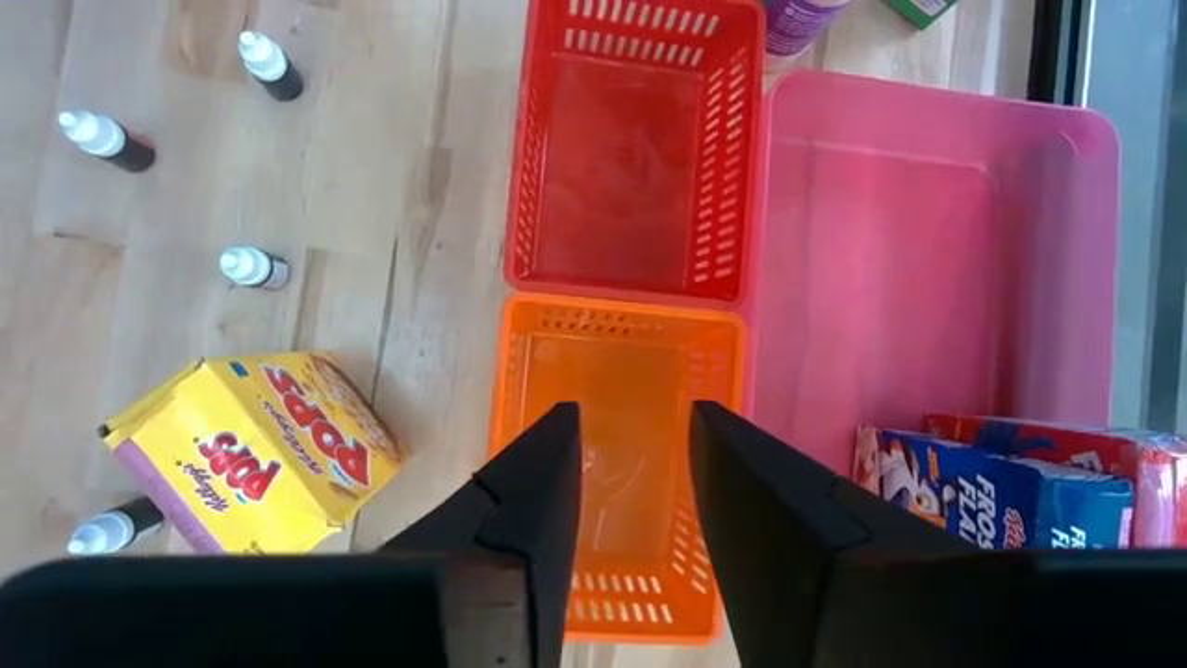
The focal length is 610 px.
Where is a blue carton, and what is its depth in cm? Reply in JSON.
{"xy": [1011, 487], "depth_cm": 23.7}
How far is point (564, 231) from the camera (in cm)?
33.0
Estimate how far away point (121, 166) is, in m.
0.297
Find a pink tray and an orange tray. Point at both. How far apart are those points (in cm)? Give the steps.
Pink tray: at (928, 279), depth ≈ 35.5 cm
Orange tray: at (612, 462), depth ≈ 32.8 cm
Gap in the image plane ≈ 21.3 cm
Depth gap = 35.5 − 32.8 = 2.7 cm
Straight-line distance = √(gap in the image plane² + depth gap²) = √(21.3² + 2.7²) = 21.5 cm
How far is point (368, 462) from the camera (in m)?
0.256
